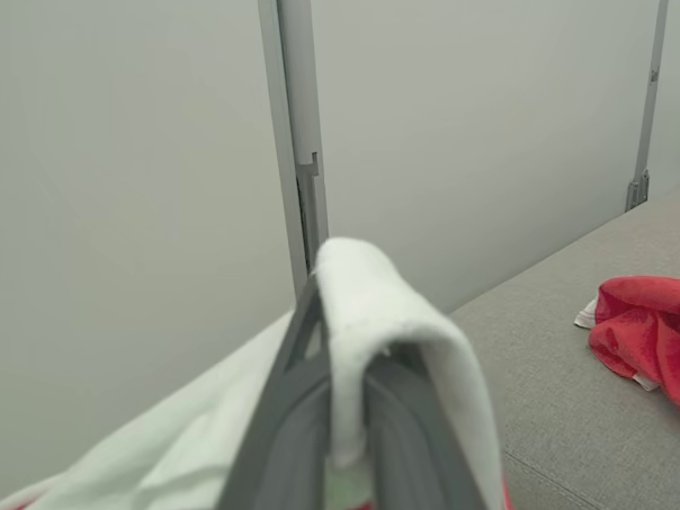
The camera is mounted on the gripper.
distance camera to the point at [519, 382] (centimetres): 50.8
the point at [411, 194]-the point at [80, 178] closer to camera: point at [80, 178]
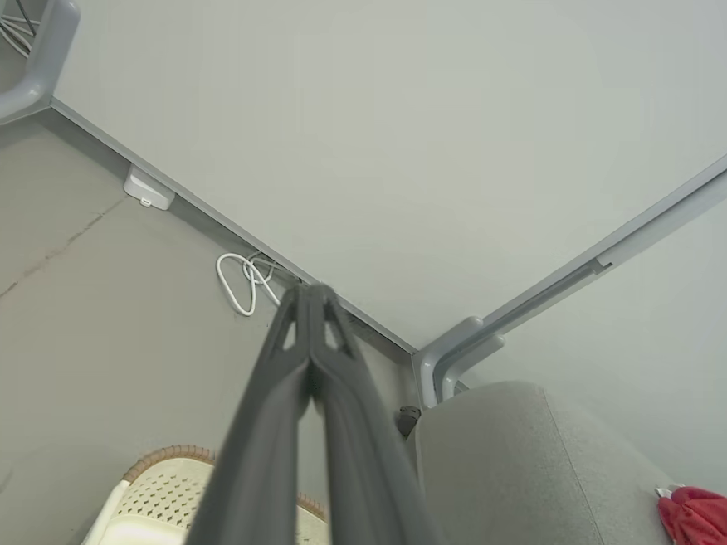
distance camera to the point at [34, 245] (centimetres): 54.9
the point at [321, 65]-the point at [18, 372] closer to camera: point at [18, 372]
